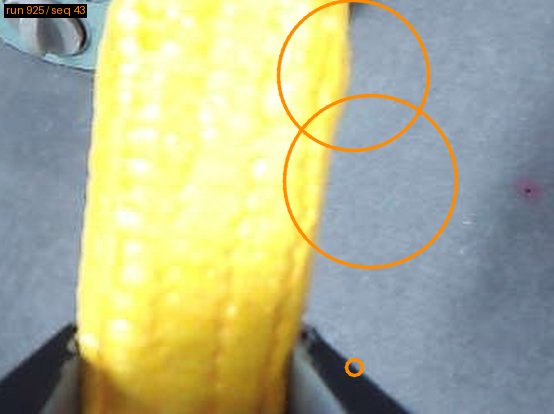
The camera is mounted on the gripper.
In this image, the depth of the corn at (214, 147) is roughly 10.8 cm.
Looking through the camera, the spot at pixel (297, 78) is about 10.8 cm away.
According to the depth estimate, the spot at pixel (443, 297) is 36.8 cm from the camera.
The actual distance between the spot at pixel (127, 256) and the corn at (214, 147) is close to 2.1 cm.
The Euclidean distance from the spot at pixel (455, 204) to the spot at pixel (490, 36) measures 9.8 cm.
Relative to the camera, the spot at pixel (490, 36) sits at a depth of 41.6 cm.
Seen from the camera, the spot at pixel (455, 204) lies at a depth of 38.4 cm.
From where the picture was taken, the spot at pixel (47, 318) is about 37.6 cm away.
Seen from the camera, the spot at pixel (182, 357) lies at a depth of 11.2 cm.
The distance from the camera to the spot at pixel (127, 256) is 10.9 cm.
